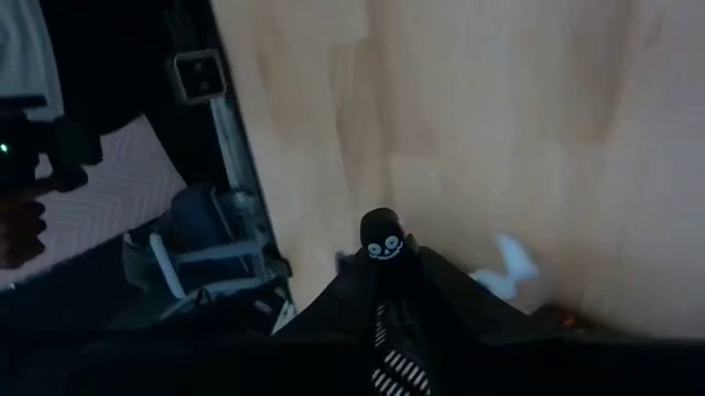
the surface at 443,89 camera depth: 212 millimeters.
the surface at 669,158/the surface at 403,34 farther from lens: The surface at 403,34.
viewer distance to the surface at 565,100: 170 millimeters.
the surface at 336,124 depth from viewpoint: 288 millimeters.
